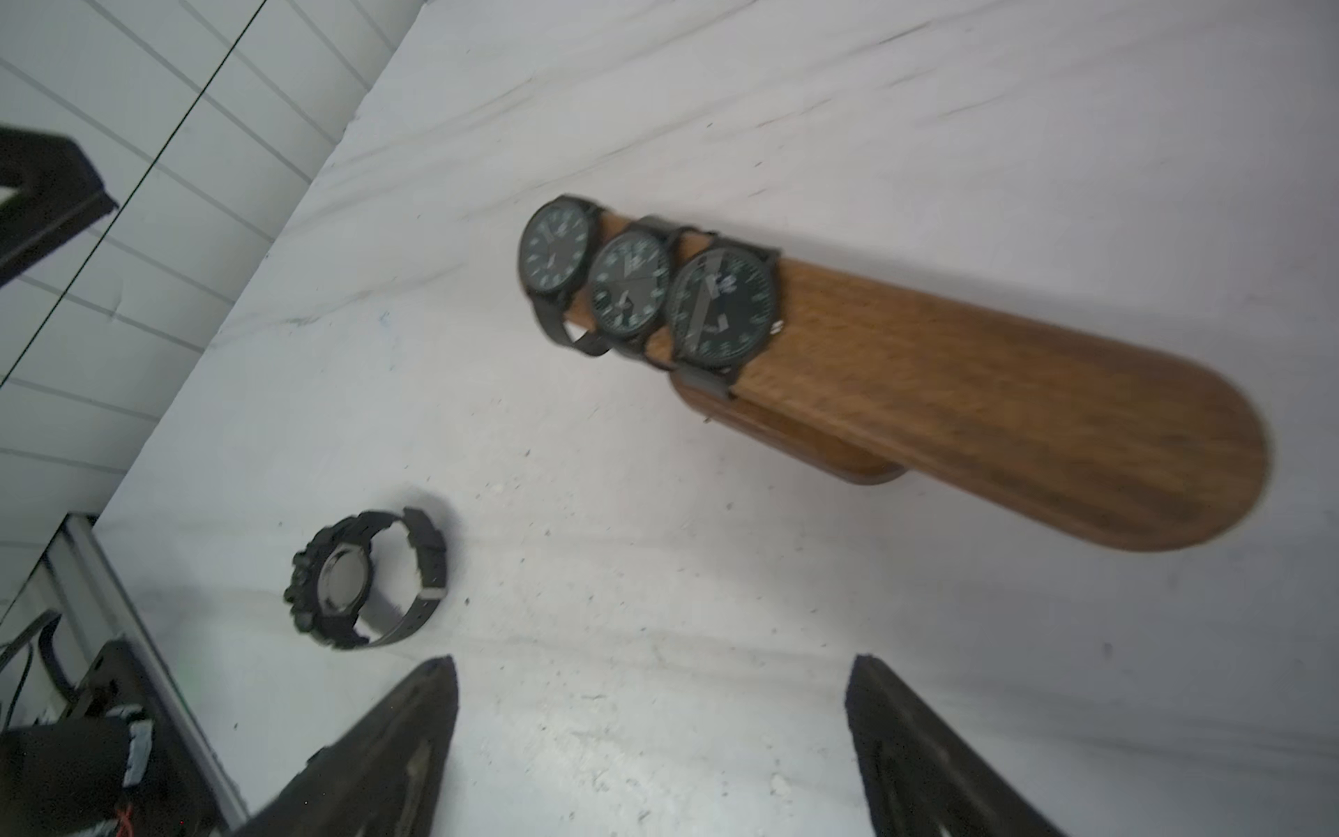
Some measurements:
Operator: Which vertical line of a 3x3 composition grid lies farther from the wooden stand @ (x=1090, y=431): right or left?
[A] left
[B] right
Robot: [A]
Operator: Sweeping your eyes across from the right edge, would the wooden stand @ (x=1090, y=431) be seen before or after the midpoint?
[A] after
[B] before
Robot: [B]
